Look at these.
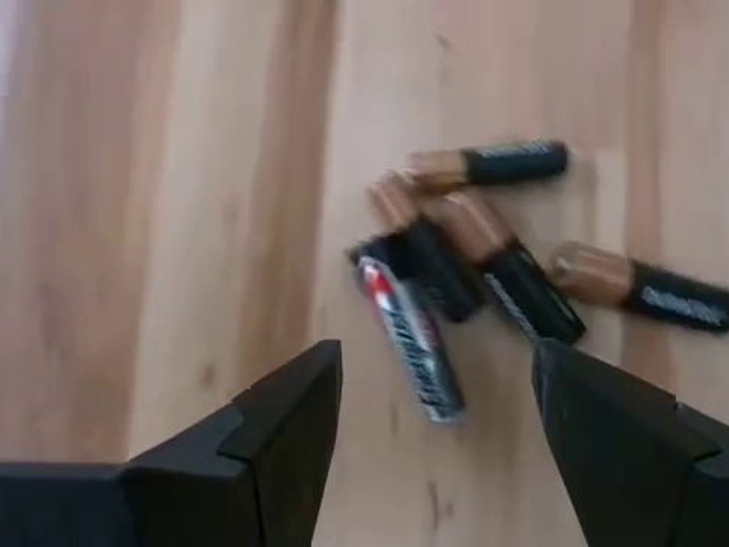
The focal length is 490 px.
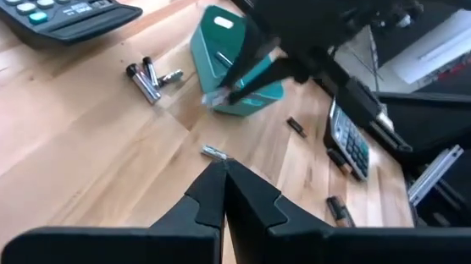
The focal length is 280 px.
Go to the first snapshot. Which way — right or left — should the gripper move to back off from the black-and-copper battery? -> left
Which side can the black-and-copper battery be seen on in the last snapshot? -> left
